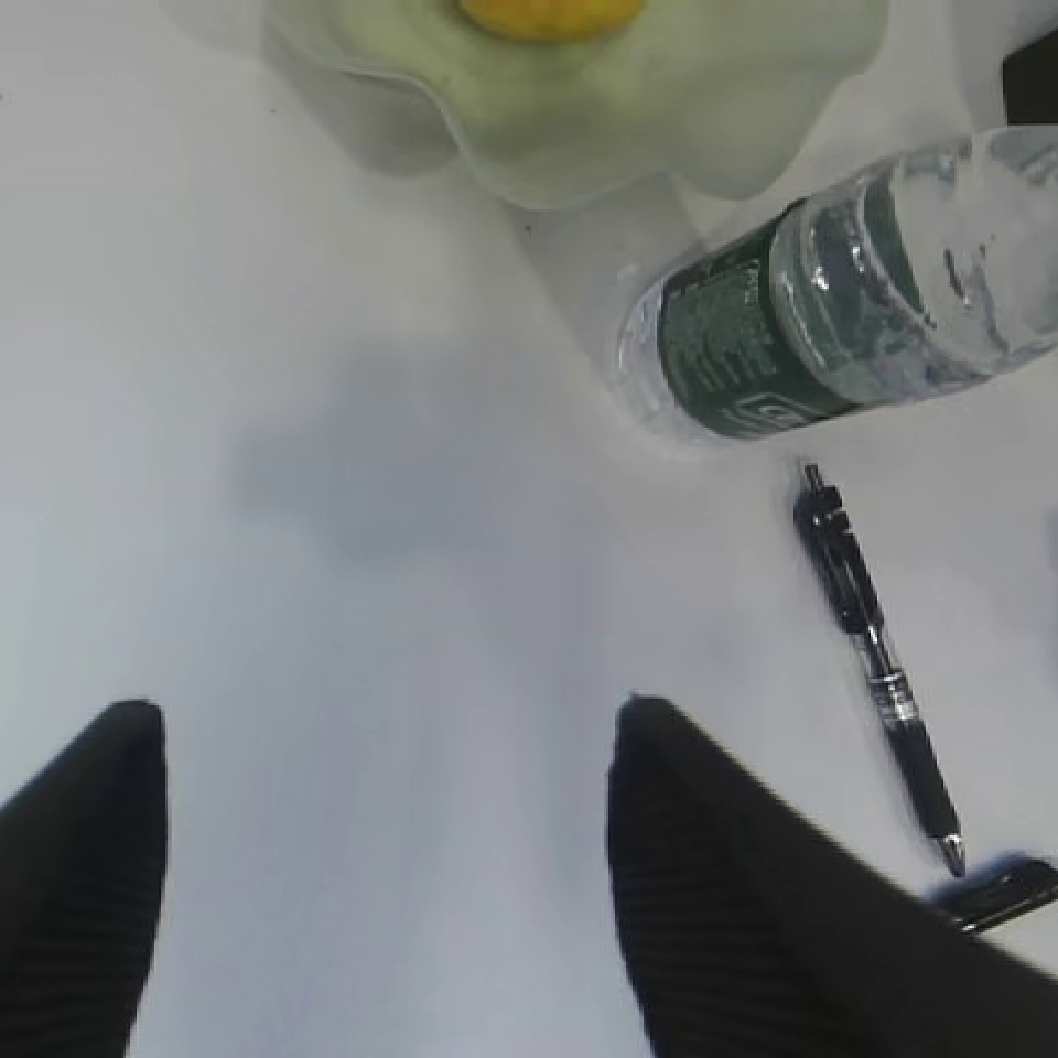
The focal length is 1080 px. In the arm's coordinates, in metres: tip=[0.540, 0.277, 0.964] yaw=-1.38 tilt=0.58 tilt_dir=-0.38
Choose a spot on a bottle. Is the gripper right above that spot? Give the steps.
Bottle: at (856, 309)
Where the gripper would land: (155, 678)
Offset right in the picture ≈ 0.151 m
Offset up in the picture ≈ 0.092 m
Picture right, in the arm's axes = (cos(yaw), sin(yaw)) = (cos(-1.38), sin(-1.38)) = (0.190, -0.982)
Picture up, in the arm's axes = (-sin(yaw), cos(yaw)) = (0.982, 0.190)
Move = offset right * picture right + offset up * picture up = 0.151 * (0.190, -0.982) + 0.092 * (0.982, 0.190) = (0.119, -0.131) m
New position = tip + move = (0.540, 0.277) + (0.119, -0.131) = (0.659, 0.146) m
Distance to move = sqrt(0.119^2 + (-0.131)^2) = 0.177 m
Lined up (within 0.02 m)? 0.177 >= 0.02, so no
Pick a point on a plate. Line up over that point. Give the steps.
Plate: at (657, 113)
Where the gripper would land: (155, 678)
Offset right in the picture ≈ 0.156 m
Offset up in the picture ≈ 0.181 m
Picture right, in the arm's axes = (cos(yaw), sin(yaw)) = (cos(-1.38), sin(-1.38)) = (0.190, -0.982)
Picture up, in the arm's axes = (-sin(yaw), cos(yaw)) = (0.982, 0.190)
Move = offset right * picture right + offset up * picture up = 0.156 * (0.190, -0.982) + 0.181 * (0.982, 0.190) = (0.207, -0.119) m
New position = tip + move = (0.540, 0.277) + (0.207, -0.119) = (0.747, 0.158) m
Distance to move = sqrt(0.207^2 + (-0.119)^2) = 0.239 m
Lined up before moving (within 0.02 m)? 0.239 >= 0.02, so no
